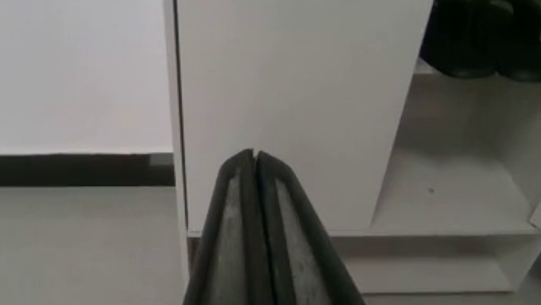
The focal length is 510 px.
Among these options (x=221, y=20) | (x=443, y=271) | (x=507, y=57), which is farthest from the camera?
(x=443, y=271)

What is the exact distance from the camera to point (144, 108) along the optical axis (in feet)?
2.983

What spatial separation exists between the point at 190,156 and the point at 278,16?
0.197m

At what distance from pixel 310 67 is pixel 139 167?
51.3 cm

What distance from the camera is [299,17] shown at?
0.531 metres

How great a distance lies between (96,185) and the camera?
3.200 feet

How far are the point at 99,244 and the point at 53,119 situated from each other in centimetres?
24.5

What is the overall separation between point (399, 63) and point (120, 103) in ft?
1.692

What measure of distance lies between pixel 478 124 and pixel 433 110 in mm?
81

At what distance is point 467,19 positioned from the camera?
73.1 cm

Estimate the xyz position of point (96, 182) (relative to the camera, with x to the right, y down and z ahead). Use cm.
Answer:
(-34.6, 5.9, 97.2)

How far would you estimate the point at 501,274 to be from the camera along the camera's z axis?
0.880 m

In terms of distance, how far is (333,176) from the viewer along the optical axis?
67.2cm

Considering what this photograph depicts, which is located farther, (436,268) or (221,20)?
(436,268)

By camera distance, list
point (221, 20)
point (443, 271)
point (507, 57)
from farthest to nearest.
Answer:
1. point (443, 271)
2. point (507, 57)
3. point (221, 20)

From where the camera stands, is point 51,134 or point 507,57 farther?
point 51,134

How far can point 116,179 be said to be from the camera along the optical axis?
97.3 cm

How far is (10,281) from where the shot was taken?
799mm

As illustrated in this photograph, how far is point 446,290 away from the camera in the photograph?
2.801ft

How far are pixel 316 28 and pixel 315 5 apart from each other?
25 millimetres

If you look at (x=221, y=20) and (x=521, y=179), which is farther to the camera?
(x=521, y=179)

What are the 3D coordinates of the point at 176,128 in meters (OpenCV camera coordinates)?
(-0.109, -0.027, 0.575)

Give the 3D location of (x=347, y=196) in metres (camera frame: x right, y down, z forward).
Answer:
(0.101, 0.060, 0.697)
